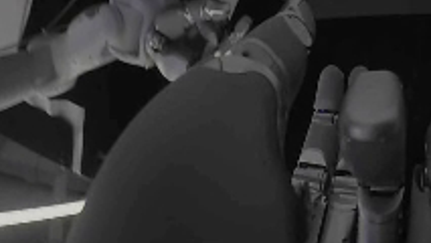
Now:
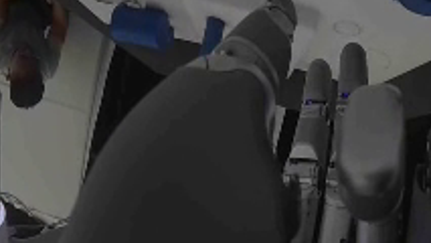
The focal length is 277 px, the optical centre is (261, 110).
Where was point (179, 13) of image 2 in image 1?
out of view
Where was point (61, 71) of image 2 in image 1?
out of view
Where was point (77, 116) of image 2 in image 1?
out of view
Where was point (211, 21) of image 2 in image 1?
out of view
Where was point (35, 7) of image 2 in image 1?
out of view
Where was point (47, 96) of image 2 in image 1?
out of view
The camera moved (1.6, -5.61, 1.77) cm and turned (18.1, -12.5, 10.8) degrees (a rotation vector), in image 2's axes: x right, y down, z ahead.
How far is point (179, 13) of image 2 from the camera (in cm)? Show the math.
Match in image 1: out of view, so can't triangulate
Estimated depth ≈ 26.9 cm
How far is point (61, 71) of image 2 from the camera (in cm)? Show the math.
Match in image 1: out of view, so can't triangulate
Estimated depth ≈ 142.7 cm
